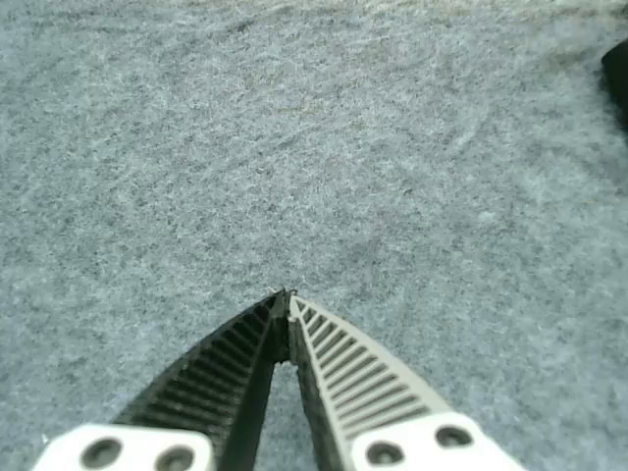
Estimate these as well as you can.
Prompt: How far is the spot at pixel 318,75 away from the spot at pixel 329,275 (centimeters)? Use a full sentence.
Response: Between the spot at pixel 318,75 and the spot at pixel 329,275, the distance is 7.1 centimeters.

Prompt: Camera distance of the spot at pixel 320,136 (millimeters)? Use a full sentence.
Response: The camera is separated from the spot at pixel 320,136 by 152 millimeters.

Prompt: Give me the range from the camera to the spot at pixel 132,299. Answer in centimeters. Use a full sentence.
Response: The estimated depth of the spot at pixel 132,299 from the camera is 14.9 centimeters.

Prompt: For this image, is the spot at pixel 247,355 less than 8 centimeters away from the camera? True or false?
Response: false

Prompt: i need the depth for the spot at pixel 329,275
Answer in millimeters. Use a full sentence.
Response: The distance from the camera to the spot at pixel 329,275 is 143 millimeters.

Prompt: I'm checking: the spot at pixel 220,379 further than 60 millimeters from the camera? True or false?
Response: true

